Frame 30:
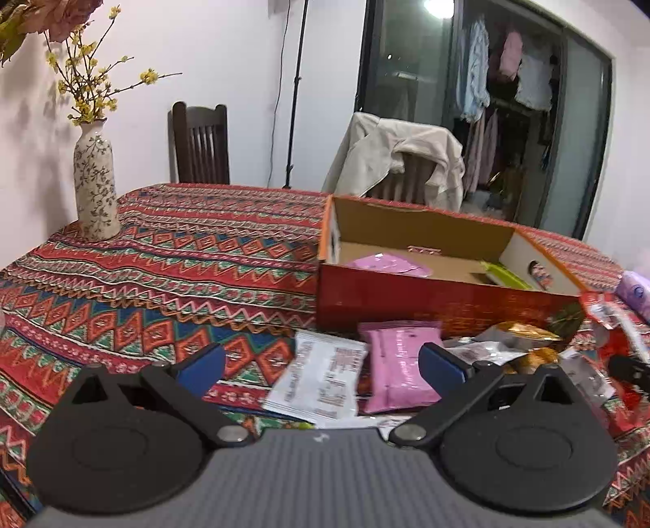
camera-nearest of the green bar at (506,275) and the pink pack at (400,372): the pink pack
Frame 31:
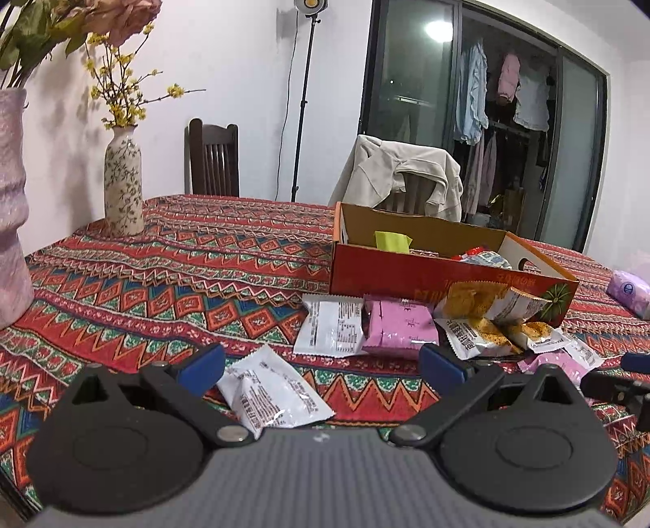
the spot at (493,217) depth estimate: 140 in
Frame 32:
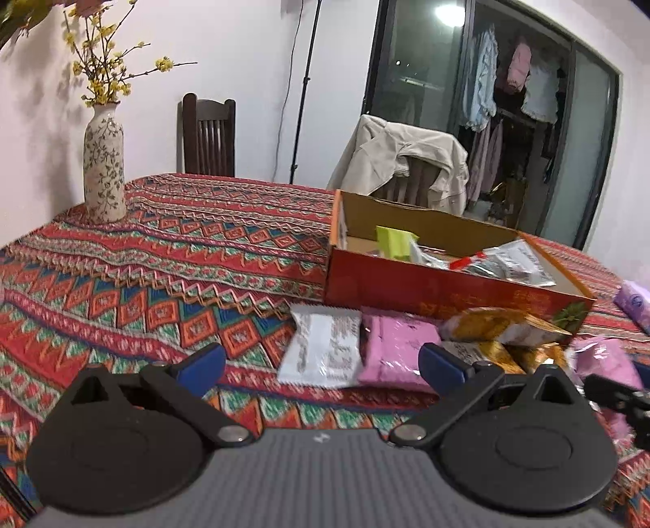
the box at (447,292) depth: 10 in
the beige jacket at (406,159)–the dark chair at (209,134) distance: 31 in
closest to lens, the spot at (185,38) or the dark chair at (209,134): the spot at (185,38)
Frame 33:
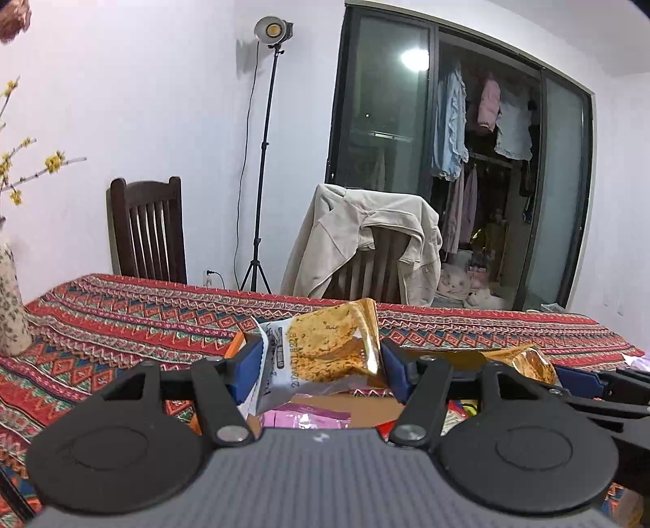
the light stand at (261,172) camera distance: 65 in
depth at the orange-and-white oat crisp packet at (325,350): 5 in
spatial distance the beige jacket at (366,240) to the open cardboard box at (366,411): 34 in
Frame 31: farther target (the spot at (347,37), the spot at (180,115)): the spot at (347,37)
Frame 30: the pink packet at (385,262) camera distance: 15 in
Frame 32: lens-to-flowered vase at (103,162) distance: 14 in
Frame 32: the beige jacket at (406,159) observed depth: 47 in
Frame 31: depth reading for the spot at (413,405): 8 in
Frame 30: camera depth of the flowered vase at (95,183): 14 in
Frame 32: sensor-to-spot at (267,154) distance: 63 in
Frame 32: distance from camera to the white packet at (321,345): 9 in
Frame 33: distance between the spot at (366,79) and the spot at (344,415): 82 in
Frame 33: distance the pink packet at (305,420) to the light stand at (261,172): 64 in
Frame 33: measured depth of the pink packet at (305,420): 8 in
